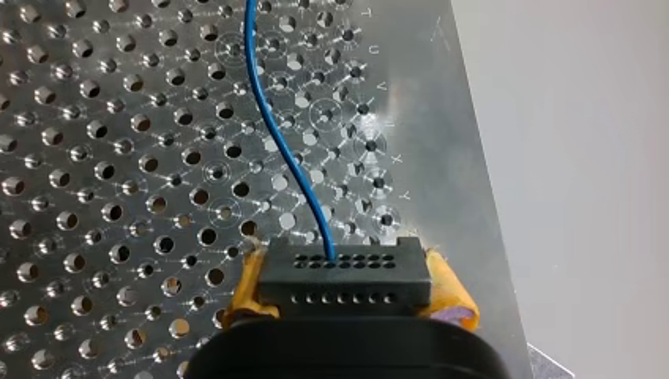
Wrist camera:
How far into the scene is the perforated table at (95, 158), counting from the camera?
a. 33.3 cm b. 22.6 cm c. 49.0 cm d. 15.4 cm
b.
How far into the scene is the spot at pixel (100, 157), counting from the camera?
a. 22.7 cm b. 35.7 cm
a.
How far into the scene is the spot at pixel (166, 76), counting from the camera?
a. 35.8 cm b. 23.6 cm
b.
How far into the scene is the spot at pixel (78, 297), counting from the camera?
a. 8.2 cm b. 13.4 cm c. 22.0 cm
c.
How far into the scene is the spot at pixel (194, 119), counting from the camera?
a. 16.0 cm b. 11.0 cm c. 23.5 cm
c.
